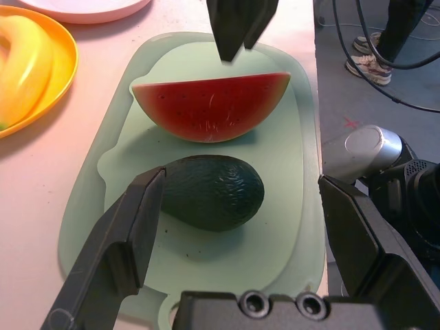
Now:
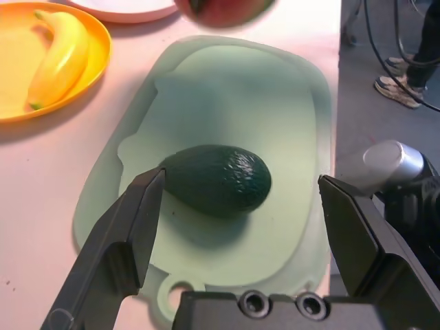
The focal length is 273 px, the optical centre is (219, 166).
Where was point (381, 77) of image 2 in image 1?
[352, 57]
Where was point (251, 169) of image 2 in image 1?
[242, 180]
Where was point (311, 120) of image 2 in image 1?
[295, 116]
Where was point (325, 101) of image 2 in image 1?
[307, 94]
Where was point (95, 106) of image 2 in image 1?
[67, 119]
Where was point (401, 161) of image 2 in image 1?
[382, 146]
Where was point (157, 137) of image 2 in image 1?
[139, 148]
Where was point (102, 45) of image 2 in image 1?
[66, 50]
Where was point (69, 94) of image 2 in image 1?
[36, 109]
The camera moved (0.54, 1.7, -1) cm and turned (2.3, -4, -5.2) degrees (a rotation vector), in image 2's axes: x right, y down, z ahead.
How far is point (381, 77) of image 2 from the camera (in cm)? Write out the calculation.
Same point in image 1: (352, 57)
Lens distortion: small
With the camera's turn undone = (352, 57) rotated by (-2.3, 4, 5.2) degrees = (384, 79)
Disparity in x = 384 - 381 = 3 px, too small to triangulate
Depth ≈ 188.0 cm
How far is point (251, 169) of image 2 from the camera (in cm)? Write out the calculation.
Same point in image 1: (242, 180)
Lens distortion: small
With the camera's turn undone = (242, 180) rotated by (-2.3, 4, 5.2) degrees = (260, 194)
Disparity in y = 194 - 169 = 25 px
Pixels from centre = 194 - 166 = 28 px
Depth = (focal length * move down - pixels from centre * move ahead) / disparity = (273 * 1.7 - 28 * (-1)) / 25 = (464.1 - (-28)) / 25 = 492.1 / 25 = 19.7 cm
